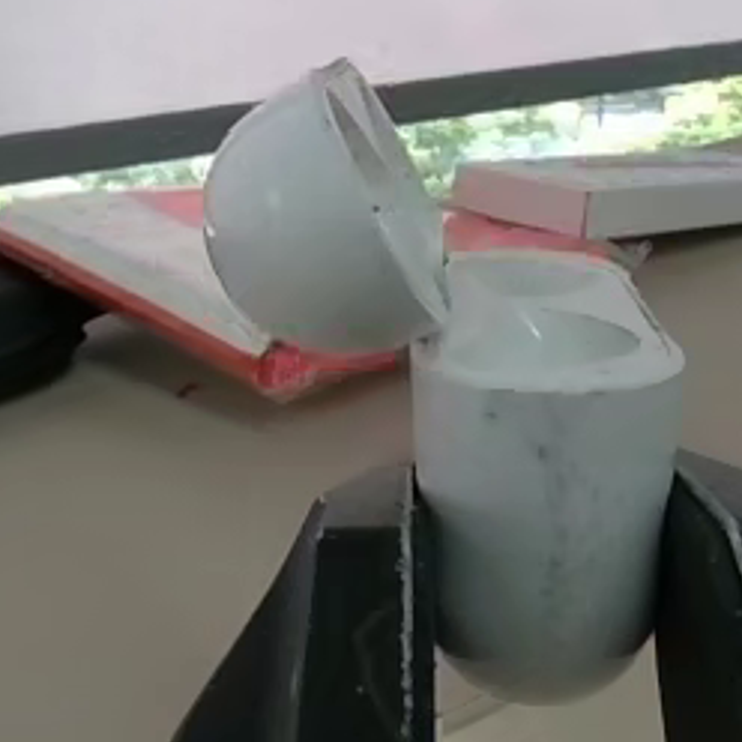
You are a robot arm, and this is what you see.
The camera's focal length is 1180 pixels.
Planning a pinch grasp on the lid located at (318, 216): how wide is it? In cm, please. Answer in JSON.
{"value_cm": 1.7}
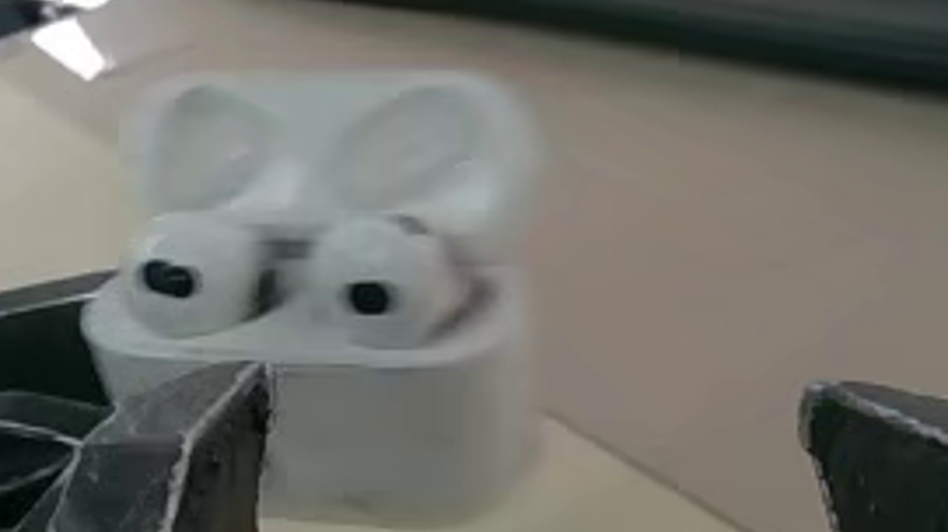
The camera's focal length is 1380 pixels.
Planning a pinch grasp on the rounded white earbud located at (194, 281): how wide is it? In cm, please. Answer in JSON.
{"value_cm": 1.8}
